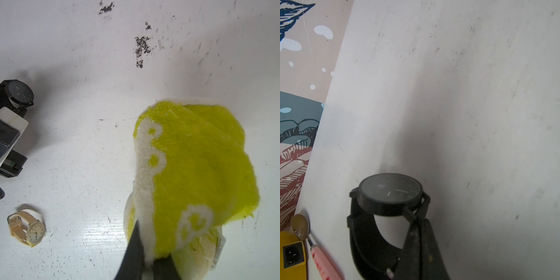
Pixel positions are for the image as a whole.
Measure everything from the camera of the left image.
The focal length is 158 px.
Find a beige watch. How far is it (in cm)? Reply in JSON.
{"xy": [28, 229], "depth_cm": 27.4}
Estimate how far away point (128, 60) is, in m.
0.261
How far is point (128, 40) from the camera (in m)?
0.260
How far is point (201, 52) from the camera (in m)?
0.240
